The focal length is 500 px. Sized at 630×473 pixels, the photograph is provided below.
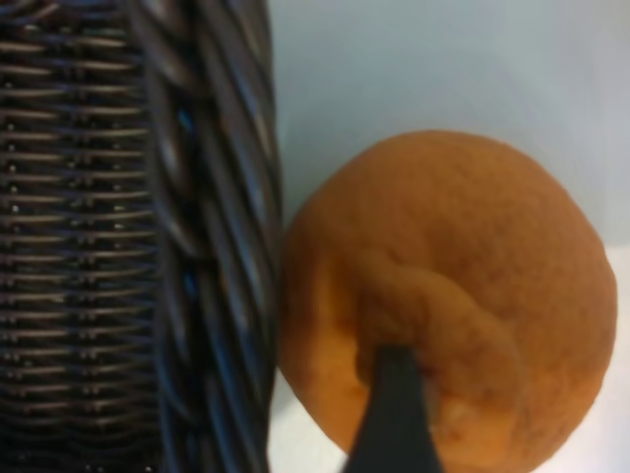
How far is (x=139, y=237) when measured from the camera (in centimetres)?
15.6

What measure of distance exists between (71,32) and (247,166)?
112 millimetres

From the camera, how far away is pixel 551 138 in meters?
0.14

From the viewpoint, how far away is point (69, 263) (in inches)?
6.25

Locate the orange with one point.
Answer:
(443,286)

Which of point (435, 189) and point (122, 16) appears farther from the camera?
point (122, 16)

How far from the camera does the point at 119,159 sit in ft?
0.50

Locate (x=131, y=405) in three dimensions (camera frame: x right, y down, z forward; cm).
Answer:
(-6.1, 5.9, 16.6)

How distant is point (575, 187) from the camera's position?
138mm

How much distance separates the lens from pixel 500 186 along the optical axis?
11.1cm

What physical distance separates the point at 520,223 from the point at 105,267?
12.1 cm

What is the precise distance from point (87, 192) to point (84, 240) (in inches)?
0.60

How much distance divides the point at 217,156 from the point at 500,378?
0.07m

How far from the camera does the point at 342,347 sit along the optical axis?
4.18 inches

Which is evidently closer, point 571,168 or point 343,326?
point 343,326

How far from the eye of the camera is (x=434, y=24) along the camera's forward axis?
0.14 metres

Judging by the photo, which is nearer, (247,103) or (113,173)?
(247,103)

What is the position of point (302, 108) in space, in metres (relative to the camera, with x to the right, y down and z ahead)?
(-0.004, -0.033, 0.142)
